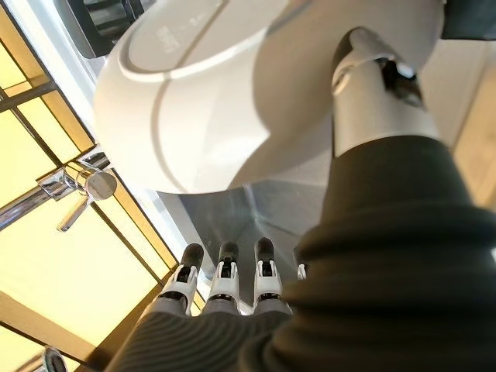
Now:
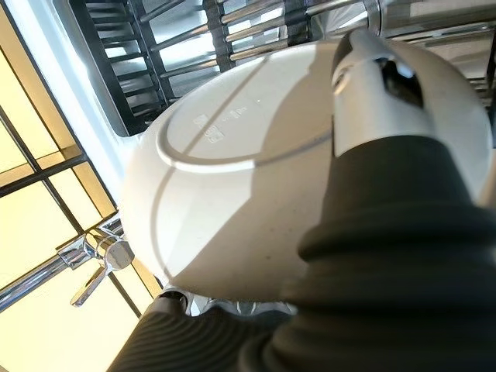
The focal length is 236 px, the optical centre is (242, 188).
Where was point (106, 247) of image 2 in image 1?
[85, 178]
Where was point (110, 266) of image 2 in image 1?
[91, 196]
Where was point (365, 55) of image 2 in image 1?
on the gripper
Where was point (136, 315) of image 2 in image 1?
[126, 246]
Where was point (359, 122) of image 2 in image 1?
on the gripper
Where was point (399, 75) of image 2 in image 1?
on the gripper
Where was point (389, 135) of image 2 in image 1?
on the gripper
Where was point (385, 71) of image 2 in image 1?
on the gripper
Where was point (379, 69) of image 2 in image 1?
on the gripper
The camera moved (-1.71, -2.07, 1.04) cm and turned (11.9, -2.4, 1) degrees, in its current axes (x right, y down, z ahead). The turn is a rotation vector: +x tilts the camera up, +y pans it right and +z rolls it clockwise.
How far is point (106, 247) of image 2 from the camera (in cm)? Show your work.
In image 1: (85, 178)
Lens distortion: small
Without the rotation = (85, 178) rotated by (-11.9, 2.4, -1) degrees = (97, 230)
Parallax in y = 230 - 247 = -17 px
Pixels from centre = 230 - 188 = 42 px
Depth = (focal length * move down - pixels from centre * move ahead) / parallax = (236 * (-2.07) - 42 * 1.04) / (-17) = (-488.52 - 43.68) / (-17) = -532.2 / (-17) = 31.3 cm
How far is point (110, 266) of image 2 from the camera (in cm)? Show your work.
In image 1: (91, 196)
Lens distortion: small
Without the rotation = (91, 196) rotated by (-11.9, 2.4, -1) degrees = (101, 248)
Parallax in y = 248 - 266 = -18 px
Pixels from centre = 248 - 188 = 60 px
Depth = (focal length * move down - pixels from centre * move ahead) / parallax = (236 * (-2.07) - 60 * 1.04) / (-18) = (-488.52 - 62.4) / (-18) = -550.92 / (-18) = 30.6 cm
